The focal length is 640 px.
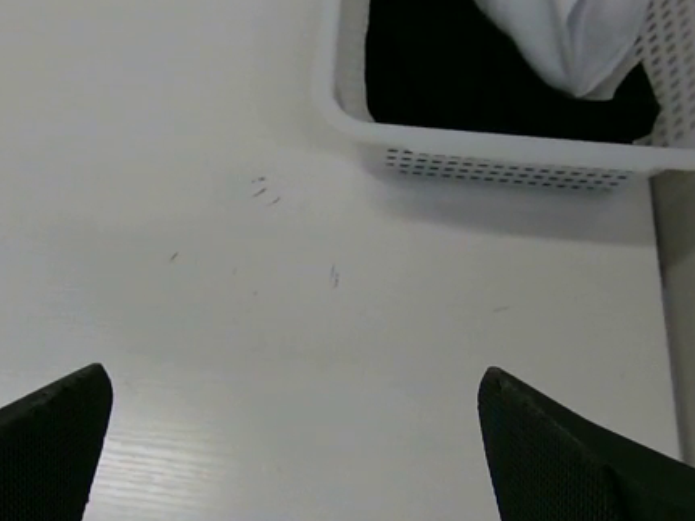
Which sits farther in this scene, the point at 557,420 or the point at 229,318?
the point at 229,318

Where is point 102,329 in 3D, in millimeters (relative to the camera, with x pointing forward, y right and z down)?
(432, -172, 49)

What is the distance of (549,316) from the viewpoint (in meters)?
0.446

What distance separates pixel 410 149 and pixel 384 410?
0.169 m

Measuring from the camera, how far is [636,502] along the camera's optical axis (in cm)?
7.5

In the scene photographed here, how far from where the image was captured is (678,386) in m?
0.448

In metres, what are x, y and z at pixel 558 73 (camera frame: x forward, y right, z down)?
(0.478, 0.154, -0.136)

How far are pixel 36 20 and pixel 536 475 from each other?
583 mm

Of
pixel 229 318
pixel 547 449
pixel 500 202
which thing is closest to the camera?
pixel 547 449

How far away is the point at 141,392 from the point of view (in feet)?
1.362

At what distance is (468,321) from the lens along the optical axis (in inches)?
17.42

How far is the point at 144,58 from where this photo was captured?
0.528m

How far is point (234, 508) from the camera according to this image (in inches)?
15.24

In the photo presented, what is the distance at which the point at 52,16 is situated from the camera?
54.5cm

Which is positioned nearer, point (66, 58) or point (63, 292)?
point (63, 292)

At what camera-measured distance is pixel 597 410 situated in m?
0.420

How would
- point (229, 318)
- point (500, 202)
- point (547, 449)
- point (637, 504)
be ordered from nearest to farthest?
point (637, 504) → point (547, 449) → point (229, 318) → point (500, 202)

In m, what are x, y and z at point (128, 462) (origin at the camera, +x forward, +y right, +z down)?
(0.396, -0.142, 0.131)

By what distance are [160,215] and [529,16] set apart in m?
0.304

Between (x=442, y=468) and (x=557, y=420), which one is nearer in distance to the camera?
(x=557, y=420)

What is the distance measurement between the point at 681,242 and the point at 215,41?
0.400m

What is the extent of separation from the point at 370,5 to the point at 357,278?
0.212 m

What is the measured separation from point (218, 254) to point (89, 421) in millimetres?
333
